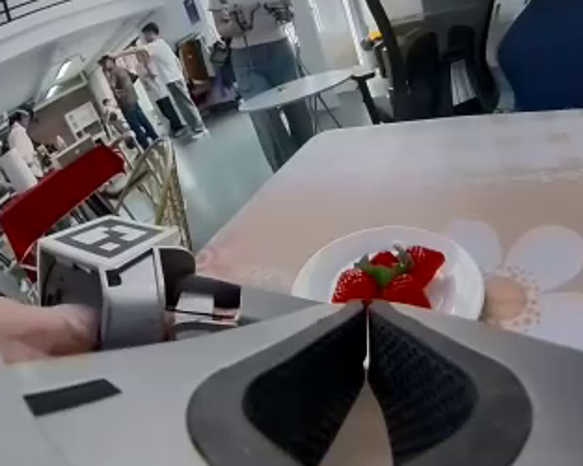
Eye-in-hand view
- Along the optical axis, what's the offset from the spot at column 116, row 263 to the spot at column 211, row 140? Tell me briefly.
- It's 141.8 inches deeper.
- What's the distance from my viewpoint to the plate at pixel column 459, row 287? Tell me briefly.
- Its depth is about 7.9 inches.
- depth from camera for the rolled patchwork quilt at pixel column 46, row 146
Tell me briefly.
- I don't see a rolled patchwork quilt.
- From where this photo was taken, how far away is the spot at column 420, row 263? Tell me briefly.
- Somewhere near 7.6 inches.
